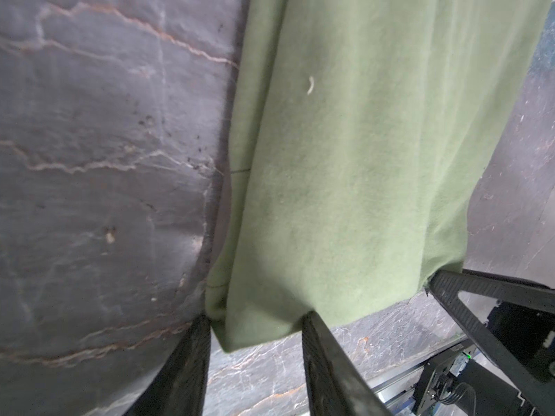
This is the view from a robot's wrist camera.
Along the viewing direction, how far away is pixel (214, 276)? A rough figure will do. Roughly 89mm.
Let me check the distance from pixel (180, 280) to pixel (340, 195). A rough figure will do. That's roughly 64mm.
what depth is pixel (399, 176) at
A rough figure will do. Maybe 95mm.
Measure pixel (468, 144) to pixel (399, 176), straight line. A rough figure will do. My estimate is 79mm.
Has pixel (379, 296) got more than 60mm of space between it and the camera? Return a boolean. True
